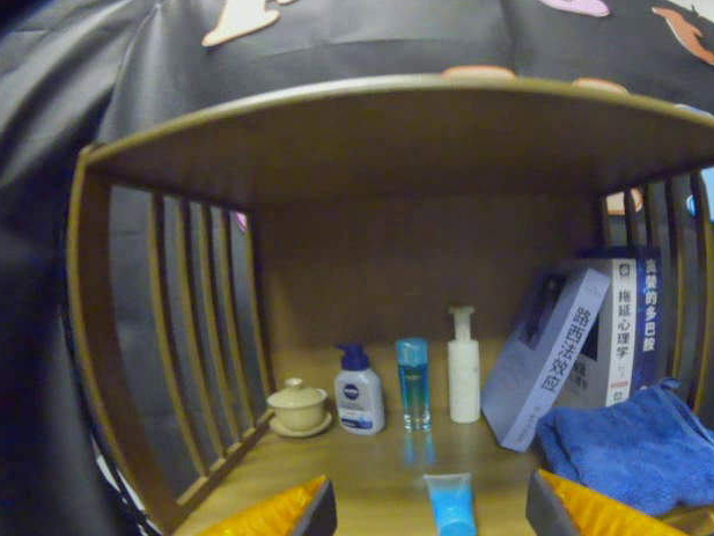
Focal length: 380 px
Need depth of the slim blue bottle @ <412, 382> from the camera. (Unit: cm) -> The camera is 44.5 cm from the slim blue bottle @ <412, 382>.
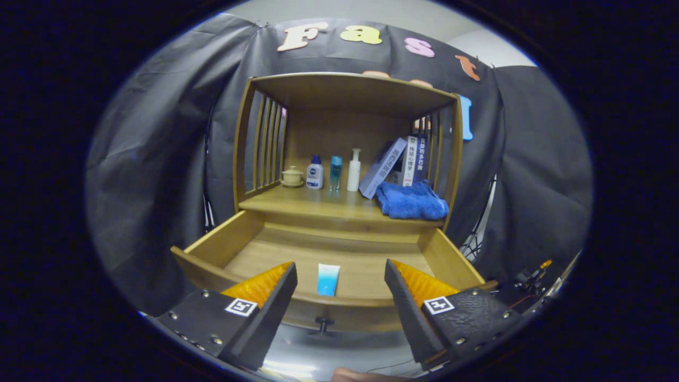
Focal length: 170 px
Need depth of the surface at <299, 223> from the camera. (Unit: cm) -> The camera is 52.8 cm from the surface at <299, 223>.
